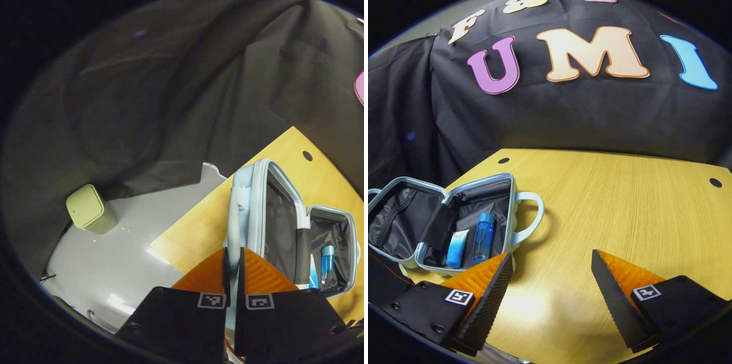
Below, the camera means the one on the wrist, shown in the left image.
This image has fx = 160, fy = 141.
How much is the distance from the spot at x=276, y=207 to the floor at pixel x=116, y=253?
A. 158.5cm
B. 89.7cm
B. 89.7cm
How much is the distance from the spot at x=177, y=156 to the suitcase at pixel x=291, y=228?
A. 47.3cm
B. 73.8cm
B. 73.8cm
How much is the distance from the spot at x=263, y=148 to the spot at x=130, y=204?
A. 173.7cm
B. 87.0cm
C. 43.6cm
B. 87.0cm
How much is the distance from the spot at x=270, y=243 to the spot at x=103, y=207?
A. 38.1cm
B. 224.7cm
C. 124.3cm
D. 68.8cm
D. 68.8cm
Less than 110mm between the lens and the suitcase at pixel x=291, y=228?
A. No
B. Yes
A. No
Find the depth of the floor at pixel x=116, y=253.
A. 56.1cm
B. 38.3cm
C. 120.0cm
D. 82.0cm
D. 82.0cm
